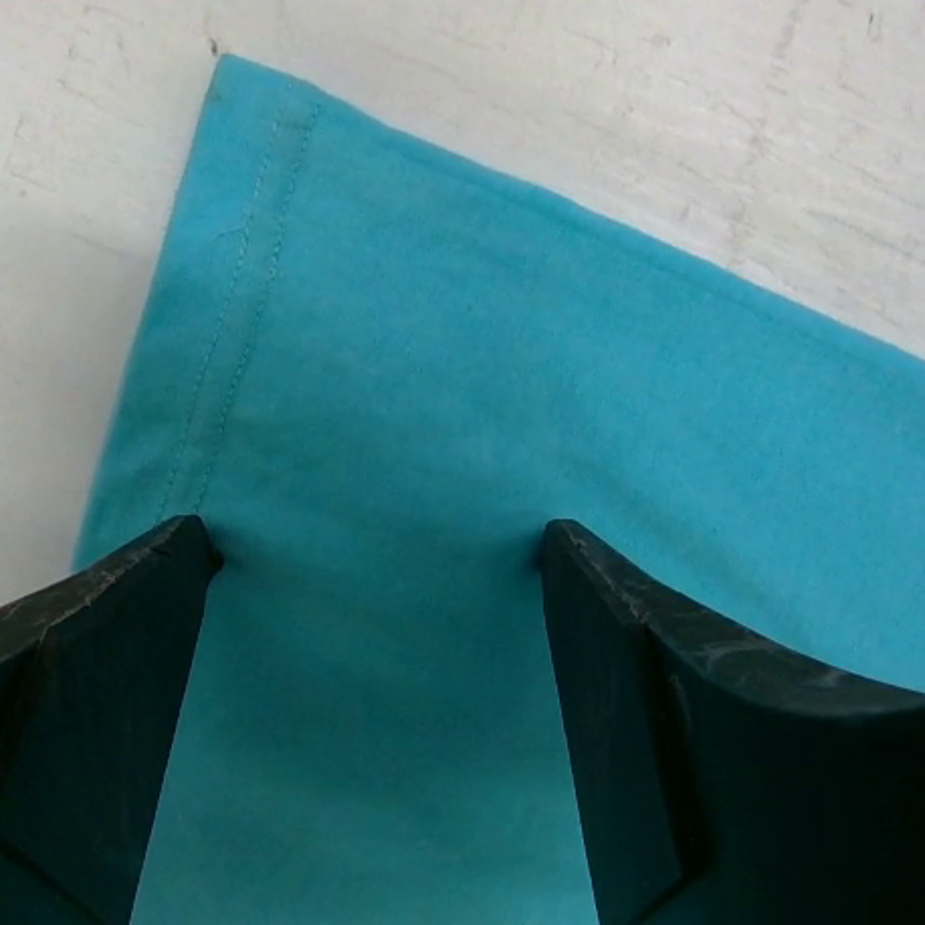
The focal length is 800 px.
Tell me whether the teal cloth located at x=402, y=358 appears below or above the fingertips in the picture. above
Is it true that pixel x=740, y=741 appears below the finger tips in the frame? yes
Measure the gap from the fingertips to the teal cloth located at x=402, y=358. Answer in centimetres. 3.5
